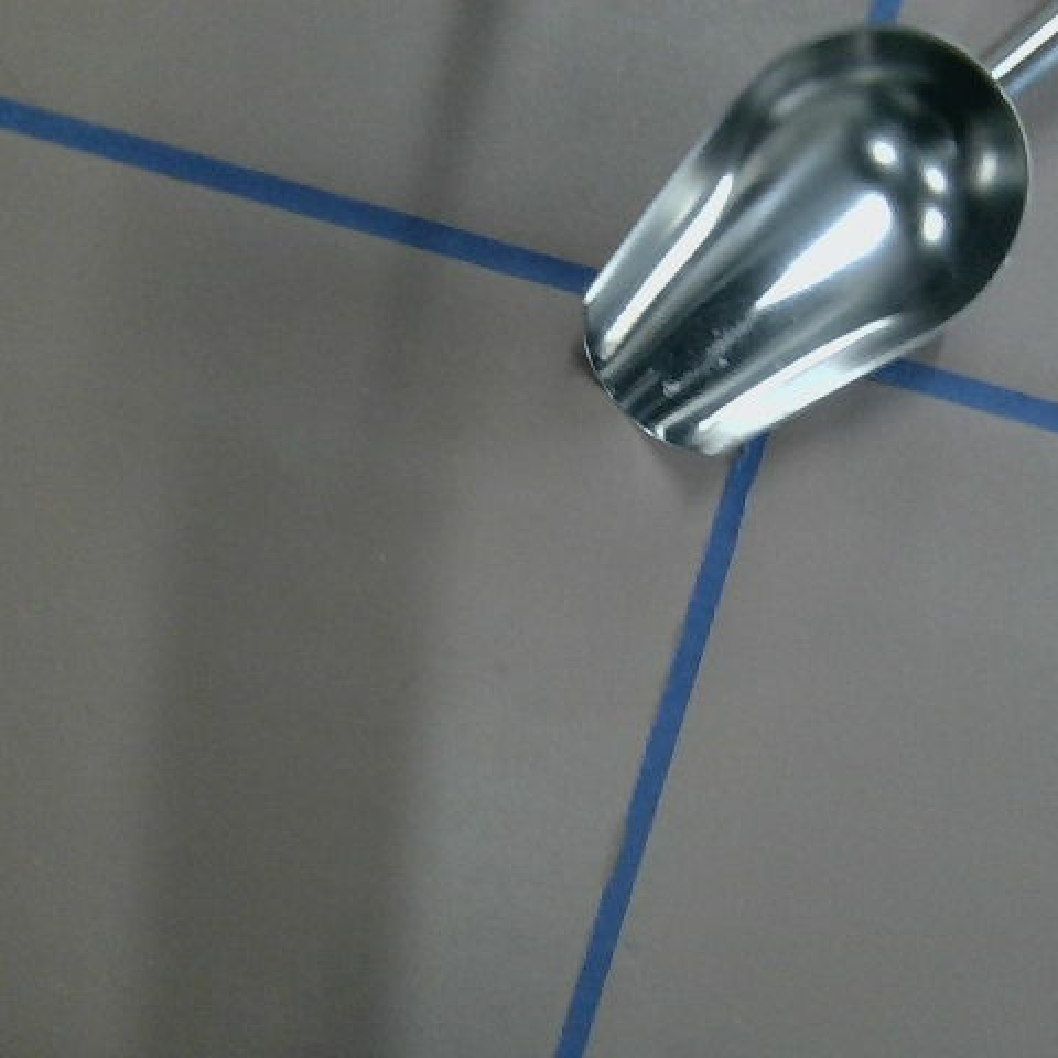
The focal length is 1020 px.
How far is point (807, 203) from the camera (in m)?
0.324
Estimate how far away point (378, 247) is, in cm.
34.3
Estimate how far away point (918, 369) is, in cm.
35.5
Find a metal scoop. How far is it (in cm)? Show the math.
Position in the image: (816, 232)
Endpoints: (741, 94), (977, 296)
Size in pixels = sqrt((977 - 741)^2 + (296 - 94)^2) = 311 px
Actual size: about 9.6 cm
Distance from the camera = focal length * actual size / size in pixels = 1020 * 9.6 / 311 = 31.5 cm
